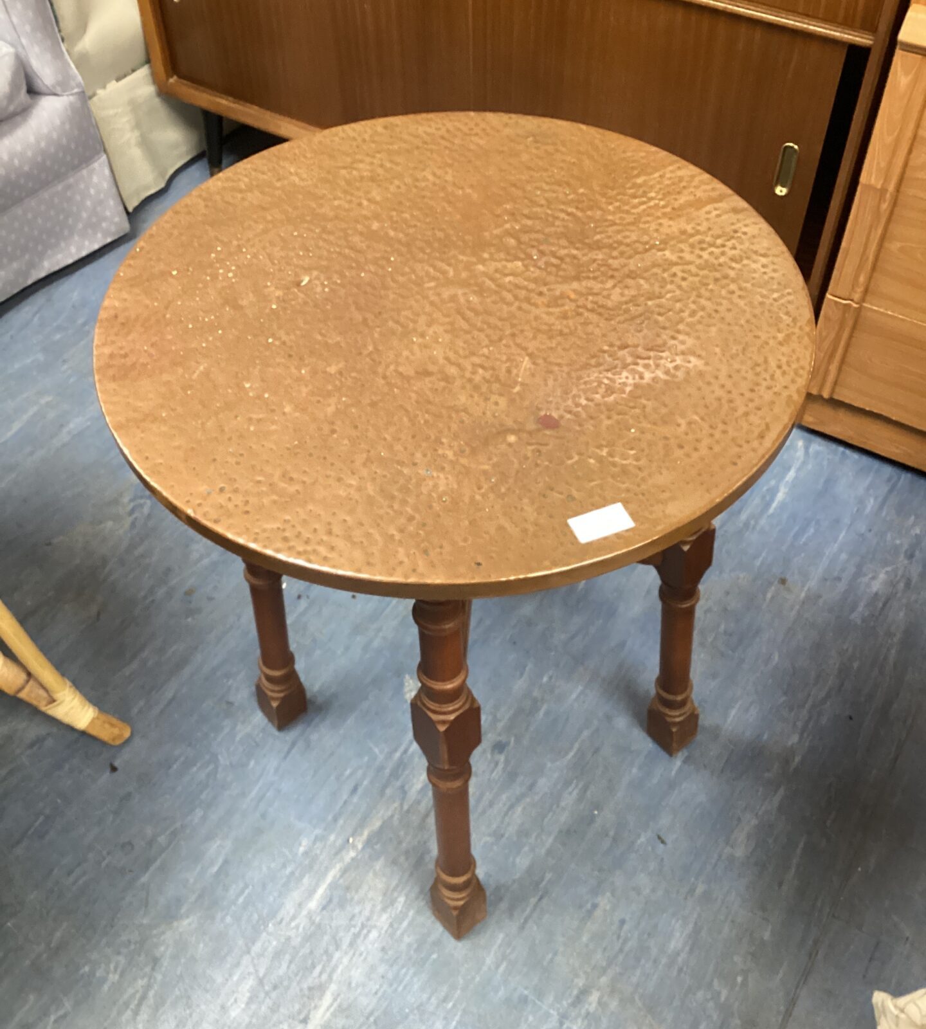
The estimated depth of pixel (657, 835) from the camera is 5.7 feet.
Seen from the camera, the copper topped circular table lies at a depth of 4.5 feet.
The copper topped circular table located at (459, 391) lies at a distance from pixel (376, 874) of about 1.9 feet.
Pixel (164, 638) is at a depth of 6.3 feet.
A straight line from pixel (753, 460) to pixel (657, 835) would be 1.8 feet long.
